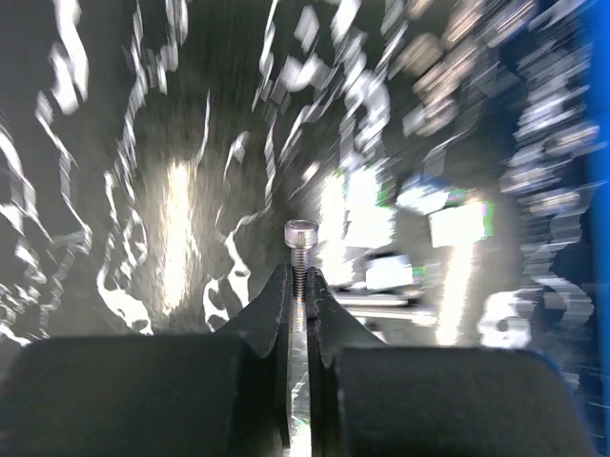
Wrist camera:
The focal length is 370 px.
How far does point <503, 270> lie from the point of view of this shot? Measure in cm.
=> 21.7
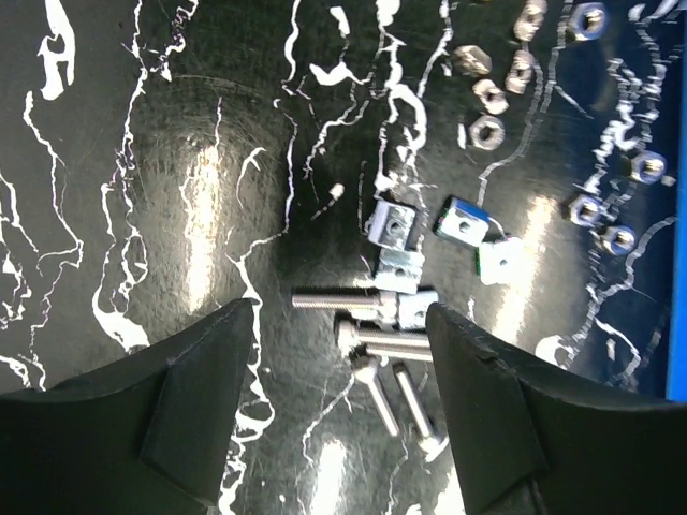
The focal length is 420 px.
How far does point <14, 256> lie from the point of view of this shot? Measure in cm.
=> 18.5
